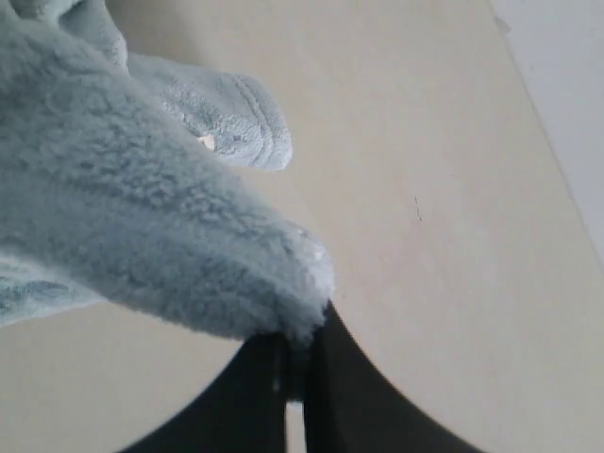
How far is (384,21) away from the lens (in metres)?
0.45

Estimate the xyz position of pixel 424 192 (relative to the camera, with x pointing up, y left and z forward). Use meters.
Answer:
(0.013, -0.119, 0.447)

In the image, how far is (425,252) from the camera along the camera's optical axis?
437 mm

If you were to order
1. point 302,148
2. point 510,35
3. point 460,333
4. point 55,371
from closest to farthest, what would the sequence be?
point 55,371
point 302,148
point 460,333
point 510,35

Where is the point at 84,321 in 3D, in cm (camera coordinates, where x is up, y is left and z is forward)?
(-6.8, 12.8, 27.7)

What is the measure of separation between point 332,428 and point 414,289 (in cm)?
37.5

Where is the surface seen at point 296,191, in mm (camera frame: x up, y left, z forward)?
(12, 3, 370)

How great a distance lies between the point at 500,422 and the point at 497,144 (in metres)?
0.29

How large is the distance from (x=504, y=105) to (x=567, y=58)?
0.248ft

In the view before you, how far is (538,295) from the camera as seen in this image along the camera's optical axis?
0.52 m

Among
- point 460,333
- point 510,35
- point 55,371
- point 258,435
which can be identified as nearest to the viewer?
point 258,435

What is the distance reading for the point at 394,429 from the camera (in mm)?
65

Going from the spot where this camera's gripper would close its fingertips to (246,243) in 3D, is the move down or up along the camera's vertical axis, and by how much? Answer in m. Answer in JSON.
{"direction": "up", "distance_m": 0.023}

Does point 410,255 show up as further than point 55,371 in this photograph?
Yes

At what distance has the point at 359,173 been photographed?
0.41 m

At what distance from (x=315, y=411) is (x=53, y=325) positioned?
234mm

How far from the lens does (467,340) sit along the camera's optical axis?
45.2 centimetres

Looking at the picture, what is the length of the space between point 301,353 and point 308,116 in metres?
0.31

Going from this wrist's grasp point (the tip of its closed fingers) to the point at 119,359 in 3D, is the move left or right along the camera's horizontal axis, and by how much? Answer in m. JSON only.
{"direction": "left", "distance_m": 0.109}

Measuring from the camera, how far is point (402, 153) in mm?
439

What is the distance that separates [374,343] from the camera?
1.282ft

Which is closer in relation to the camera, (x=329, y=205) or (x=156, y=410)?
(x=156, y=410)

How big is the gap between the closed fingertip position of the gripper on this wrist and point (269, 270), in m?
0.03

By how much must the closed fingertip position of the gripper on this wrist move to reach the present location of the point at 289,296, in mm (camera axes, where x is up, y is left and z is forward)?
(12, 2, -20)

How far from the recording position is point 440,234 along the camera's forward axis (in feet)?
1.48

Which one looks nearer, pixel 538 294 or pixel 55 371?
pixel 55 371
